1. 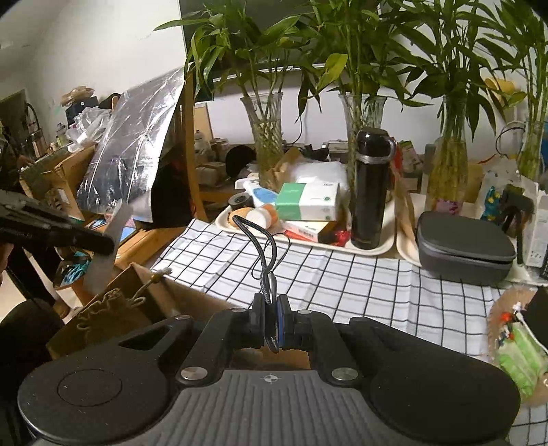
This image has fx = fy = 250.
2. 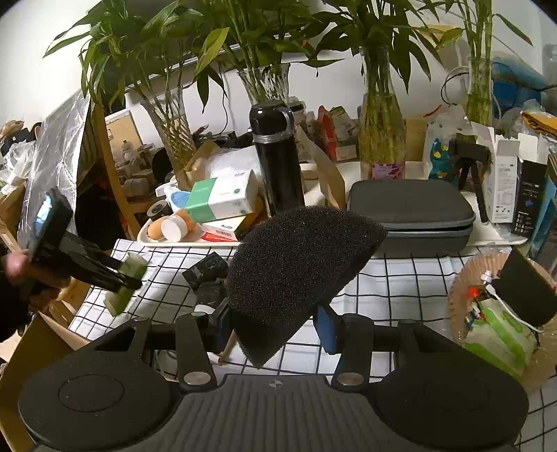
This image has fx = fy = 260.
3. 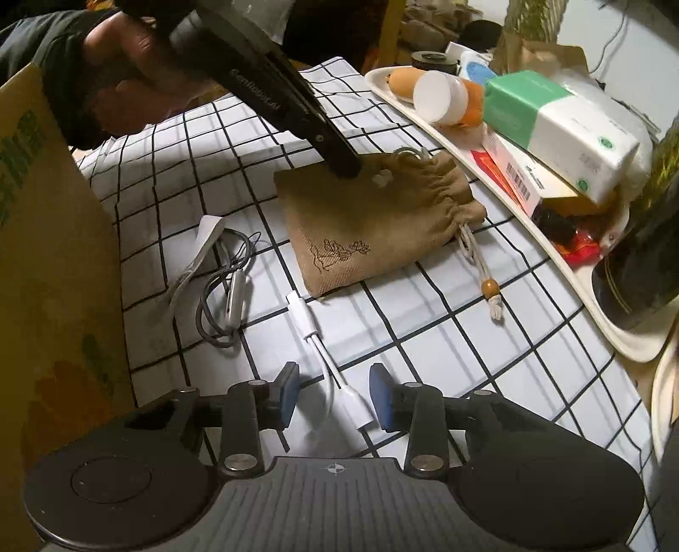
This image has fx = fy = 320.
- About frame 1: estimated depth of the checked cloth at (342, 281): 0.45 m.
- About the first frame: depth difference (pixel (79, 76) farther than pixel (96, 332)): 1.18 m.
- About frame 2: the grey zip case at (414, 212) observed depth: 0.35 m.
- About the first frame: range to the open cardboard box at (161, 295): 0.29 m.
